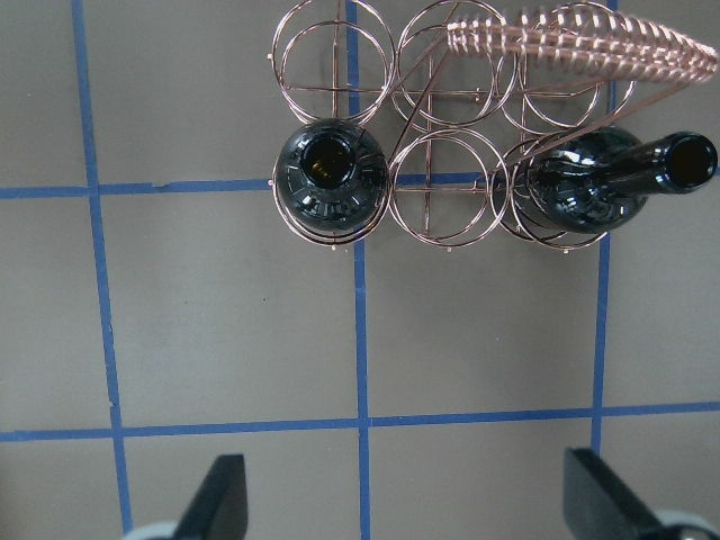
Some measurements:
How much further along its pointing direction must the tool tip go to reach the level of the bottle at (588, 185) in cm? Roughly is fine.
around 17 cm
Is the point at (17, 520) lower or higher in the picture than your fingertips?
lower
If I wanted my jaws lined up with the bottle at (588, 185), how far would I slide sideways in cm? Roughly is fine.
right by 13 cm
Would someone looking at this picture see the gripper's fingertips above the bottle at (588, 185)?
no
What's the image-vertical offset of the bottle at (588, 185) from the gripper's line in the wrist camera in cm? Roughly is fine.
up by 10 cm
